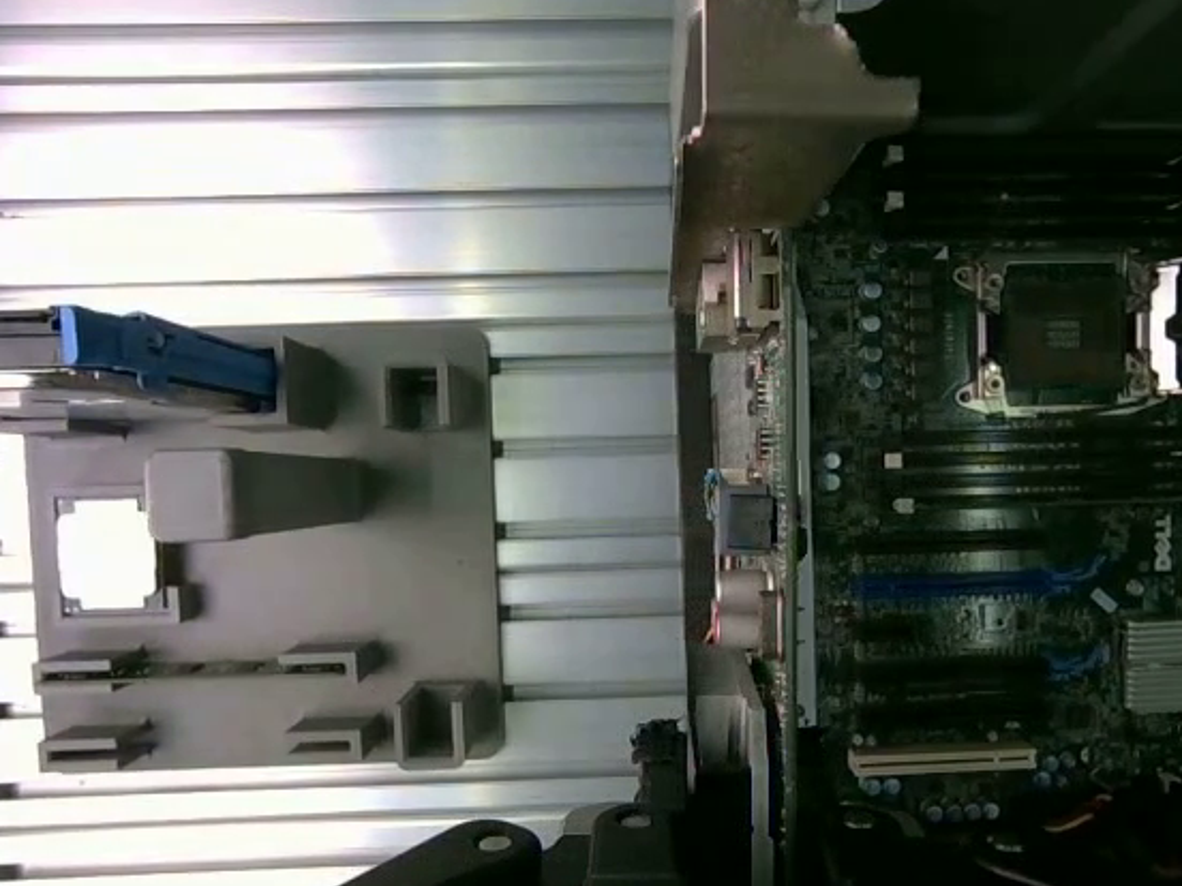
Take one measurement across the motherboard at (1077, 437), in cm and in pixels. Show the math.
True size: about 30.4 cm
Edges: (1076, 145), (1080, 787)
Size in the image = sqrt((1080 - 1076)^2 + (787 - 145)^2) = 642 px
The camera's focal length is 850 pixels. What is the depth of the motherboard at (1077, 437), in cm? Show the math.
Distance from the camera = focal length * true size / size in the image = 850 * 30.4 / 642 = 40.2 cm
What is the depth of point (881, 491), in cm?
39.3
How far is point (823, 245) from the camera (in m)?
0.388
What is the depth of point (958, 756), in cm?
39.2
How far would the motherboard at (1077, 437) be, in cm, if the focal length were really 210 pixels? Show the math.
Distance from the camera = focal length * true size / size in the image = 210 * 30.4 / 642 = 9.9 cm
